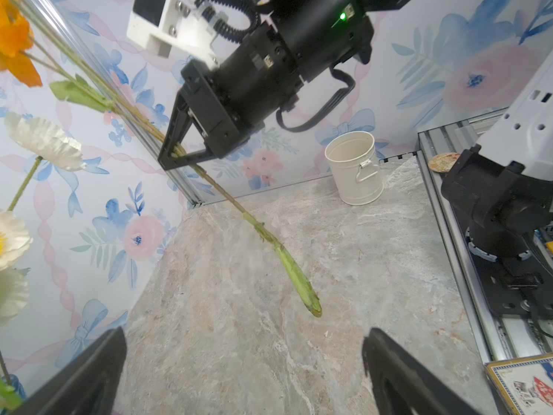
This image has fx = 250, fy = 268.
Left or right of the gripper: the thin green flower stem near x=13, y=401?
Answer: left
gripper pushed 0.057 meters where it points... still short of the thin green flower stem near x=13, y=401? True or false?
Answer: false
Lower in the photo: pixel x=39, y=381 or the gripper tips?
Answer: pixel x=39, y=381
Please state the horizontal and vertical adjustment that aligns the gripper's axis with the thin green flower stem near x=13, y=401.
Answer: left by 0.140 meters and down by 0.084 meters
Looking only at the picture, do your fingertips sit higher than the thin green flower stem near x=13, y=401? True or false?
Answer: true
